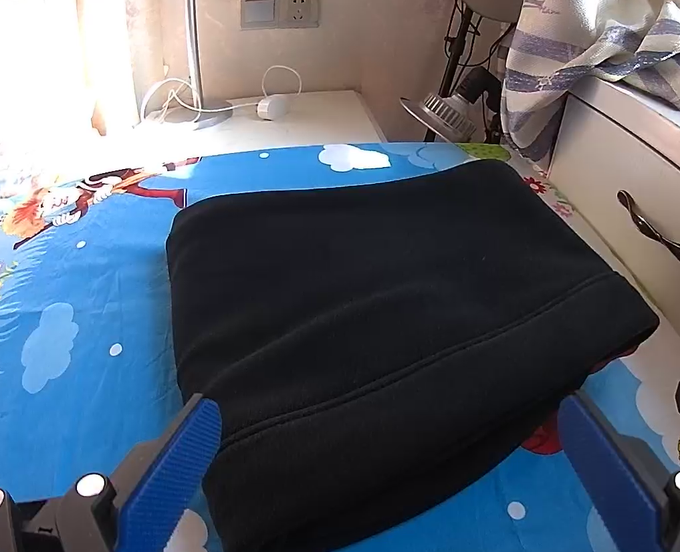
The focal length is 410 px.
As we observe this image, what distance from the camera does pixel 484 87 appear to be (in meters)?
0.668

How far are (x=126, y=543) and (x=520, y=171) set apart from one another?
0.610 m

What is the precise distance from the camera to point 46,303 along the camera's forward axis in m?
0.348

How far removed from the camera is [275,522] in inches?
6.33

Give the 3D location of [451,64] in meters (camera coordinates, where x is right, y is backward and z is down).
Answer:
(0.225, -0.773, -0.452)

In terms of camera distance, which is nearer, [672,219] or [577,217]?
[672,219]

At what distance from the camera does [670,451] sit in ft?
0.733

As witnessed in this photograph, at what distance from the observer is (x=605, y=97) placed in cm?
38.2

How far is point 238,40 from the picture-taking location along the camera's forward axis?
2.637 ft

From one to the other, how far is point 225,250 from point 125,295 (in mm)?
131

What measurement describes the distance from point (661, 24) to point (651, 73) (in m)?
0.073

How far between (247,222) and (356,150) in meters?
0.298

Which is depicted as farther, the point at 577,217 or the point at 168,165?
the point at 168,165

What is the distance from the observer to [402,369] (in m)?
0.217

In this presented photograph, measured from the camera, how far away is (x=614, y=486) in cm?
6.6

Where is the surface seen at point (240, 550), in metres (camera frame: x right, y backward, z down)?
(-0.051, -0.160, 0.128)

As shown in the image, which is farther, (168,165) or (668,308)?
(168,165)
